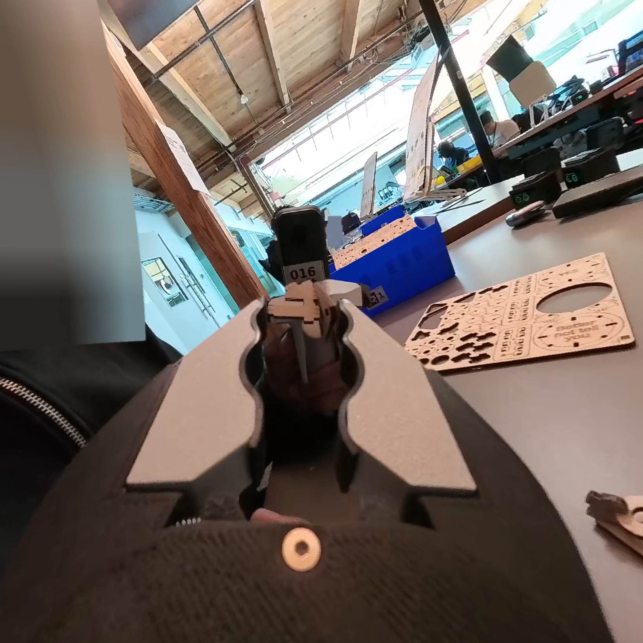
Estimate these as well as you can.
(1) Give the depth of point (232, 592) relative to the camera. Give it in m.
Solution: about 0.043 m
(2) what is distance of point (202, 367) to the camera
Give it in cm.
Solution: about 9.0 cm
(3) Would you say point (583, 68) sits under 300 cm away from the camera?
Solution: no
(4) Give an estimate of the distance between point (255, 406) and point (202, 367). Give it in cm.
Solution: about 2.3 cm
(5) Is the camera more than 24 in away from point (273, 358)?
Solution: no
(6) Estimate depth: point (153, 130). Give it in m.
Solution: about 1.762 m
